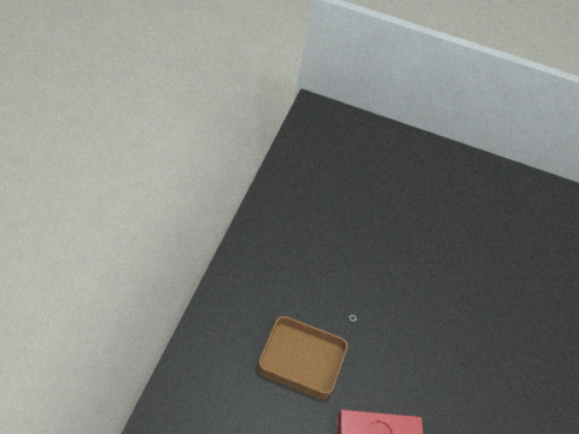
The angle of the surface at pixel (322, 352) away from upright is 90 degrees.
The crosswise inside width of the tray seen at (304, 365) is 10.8 centimeters.
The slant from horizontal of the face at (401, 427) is 0 degrees.
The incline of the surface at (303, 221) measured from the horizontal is 0 degrees.
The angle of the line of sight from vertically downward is 37 degrees.
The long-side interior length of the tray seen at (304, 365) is 13.2 centimeters.
